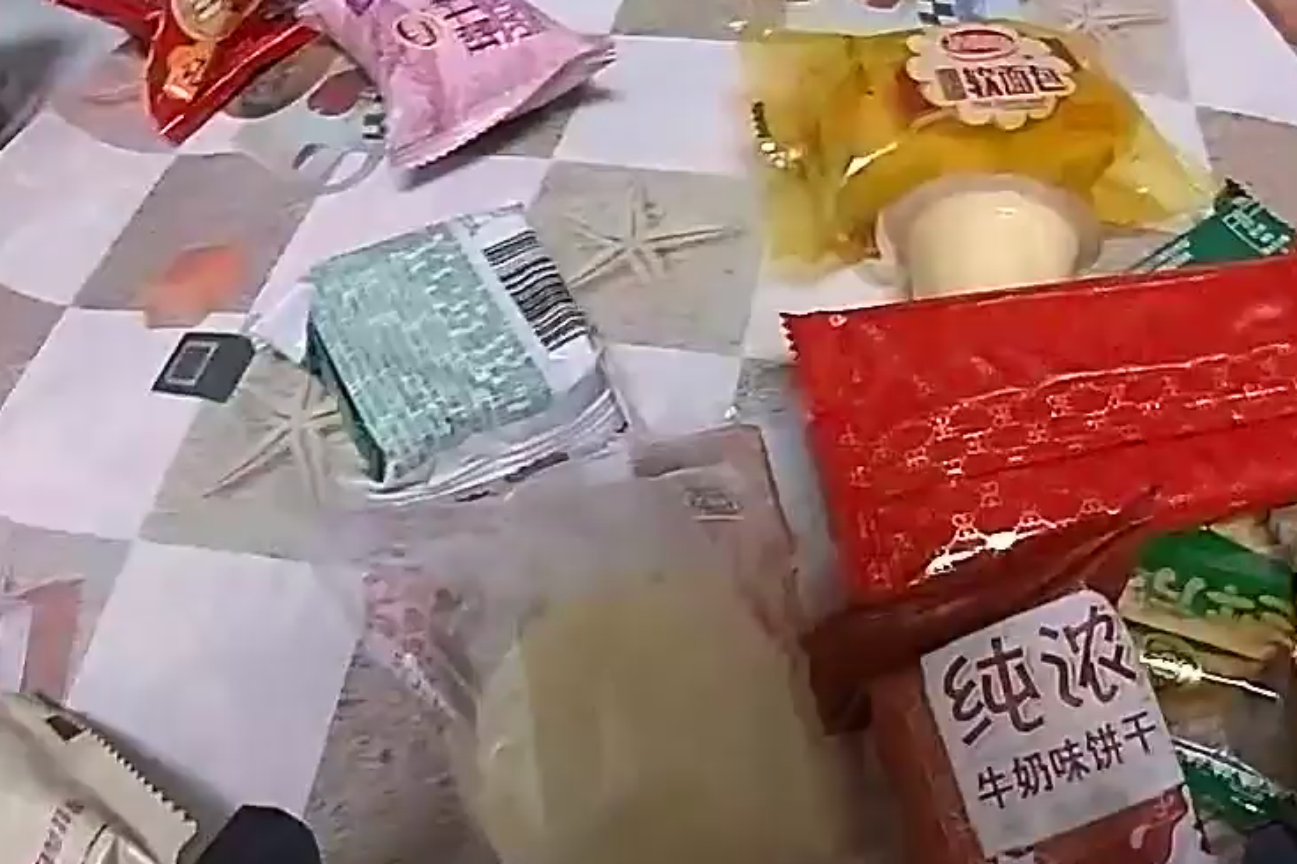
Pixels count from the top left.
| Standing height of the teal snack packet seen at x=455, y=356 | 2.9 centimetres. |
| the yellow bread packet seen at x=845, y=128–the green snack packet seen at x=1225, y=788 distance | 15.9 centimetres. |
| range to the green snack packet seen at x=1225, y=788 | 17.2 centimetres. |
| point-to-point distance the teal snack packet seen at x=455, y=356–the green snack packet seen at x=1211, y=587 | 14.5 centimetres. |
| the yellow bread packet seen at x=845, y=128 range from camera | 23.3 centimetres. |
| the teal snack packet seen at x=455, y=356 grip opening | 5.0 centimetres. |
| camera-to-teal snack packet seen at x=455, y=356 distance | 19.8 centimetres. |
